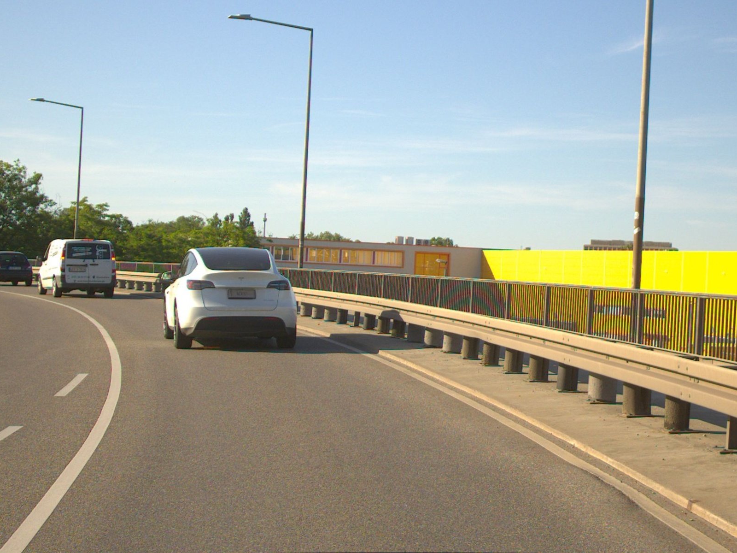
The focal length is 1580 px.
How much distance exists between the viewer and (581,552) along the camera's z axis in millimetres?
8085

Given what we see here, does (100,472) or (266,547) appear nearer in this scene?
(266,547)

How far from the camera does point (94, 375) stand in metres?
19.4

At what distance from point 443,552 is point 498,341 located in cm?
1261

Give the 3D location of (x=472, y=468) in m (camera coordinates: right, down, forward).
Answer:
(0.74, 1.36, 11.26)

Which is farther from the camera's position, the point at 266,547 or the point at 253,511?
the point at 253,511

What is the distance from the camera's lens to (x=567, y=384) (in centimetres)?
1747

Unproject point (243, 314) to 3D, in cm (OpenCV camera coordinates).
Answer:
(-188, 57, 2380)

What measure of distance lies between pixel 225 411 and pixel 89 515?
6218mm

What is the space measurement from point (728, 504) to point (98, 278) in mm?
42326

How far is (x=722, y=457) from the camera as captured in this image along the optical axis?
35.9 ft

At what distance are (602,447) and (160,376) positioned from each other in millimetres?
8506

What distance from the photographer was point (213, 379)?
18747 millimetres

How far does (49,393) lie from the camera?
670 inches

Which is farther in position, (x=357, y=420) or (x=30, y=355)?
(x=30, y=355)

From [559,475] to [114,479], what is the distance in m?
2.98

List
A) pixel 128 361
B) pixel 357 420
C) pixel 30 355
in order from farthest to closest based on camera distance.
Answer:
pixel 30 355
pixel 128 361
pixel 357 420

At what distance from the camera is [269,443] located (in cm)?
1251

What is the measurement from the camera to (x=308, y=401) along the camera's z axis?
1622cm

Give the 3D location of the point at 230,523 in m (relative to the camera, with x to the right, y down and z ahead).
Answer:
(-0.77, 1.37, 8.83)

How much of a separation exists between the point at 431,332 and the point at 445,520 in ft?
55.2

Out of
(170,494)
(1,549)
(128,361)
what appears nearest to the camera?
(1,549)

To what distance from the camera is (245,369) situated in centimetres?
2027
